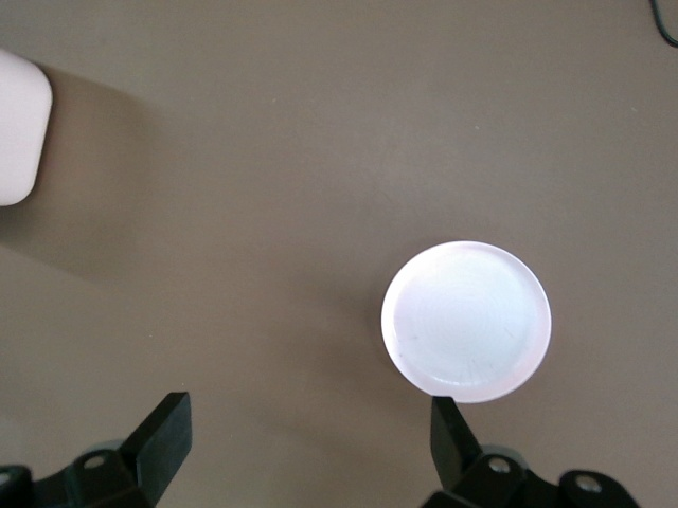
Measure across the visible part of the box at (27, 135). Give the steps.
True size: about 17.1 cm
Edges: (27, 59), (27, 196)
Apparent size = 196 - 59 = 137 px
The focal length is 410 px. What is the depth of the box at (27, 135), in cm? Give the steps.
Distance = focal length * true size / apparent size = 410 * 17.1 / 137 = 51.2 cm
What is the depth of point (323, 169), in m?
0.493
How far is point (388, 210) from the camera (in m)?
0.484
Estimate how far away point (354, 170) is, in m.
0.487
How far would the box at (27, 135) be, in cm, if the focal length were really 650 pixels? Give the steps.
Distance = focal length * true size / apparent size = 650 * 17.1 / 137 = 81.1 cm
